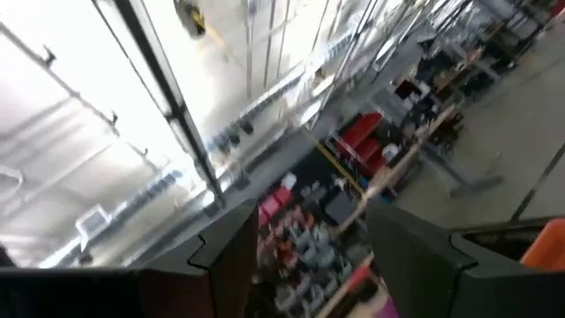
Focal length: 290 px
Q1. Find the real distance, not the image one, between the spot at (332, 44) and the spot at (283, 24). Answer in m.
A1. around 1.03 metres

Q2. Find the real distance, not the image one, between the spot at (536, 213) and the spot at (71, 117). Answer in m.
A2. around 3.41 metres

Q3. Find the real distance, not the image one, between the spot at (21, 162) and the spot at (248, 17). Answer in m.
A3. around 2.22 metres

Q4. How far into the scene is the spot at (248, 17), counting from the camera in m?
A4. around 2.62 metres

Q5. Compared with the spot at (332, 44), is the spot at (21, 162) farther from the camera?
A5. no

